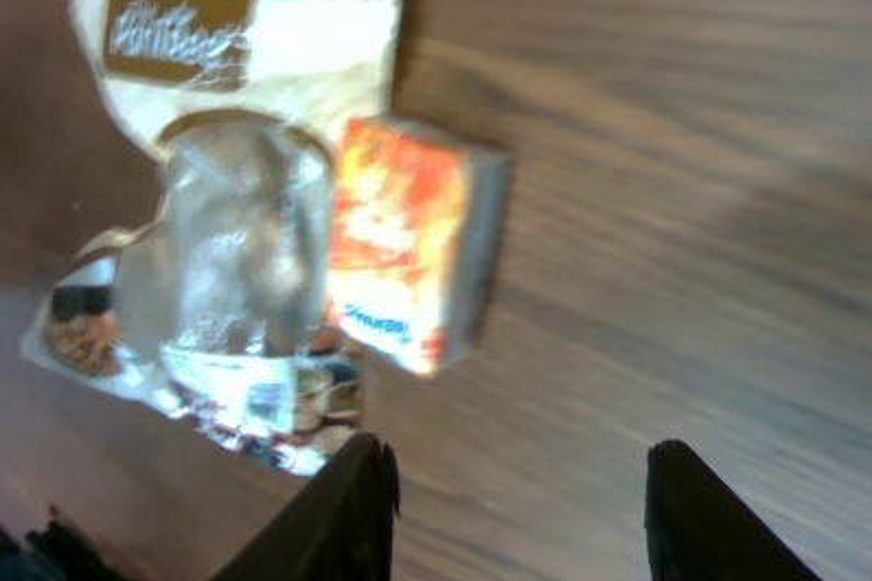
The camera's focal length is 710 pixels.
Question: In the left-right direction, how far is the packet seen at <419, 180> from the fingers?
(A) 3.6 cm to the right
(B) 3.6 cm to the left
Answer: B

Question: How far is the packet seen at <419, 180> from me, looking through this camera?
(A) 21.5 cm
(B) 56.6 cm
(C) 13.2 cm
(D) 34.8 cm
Answer: A

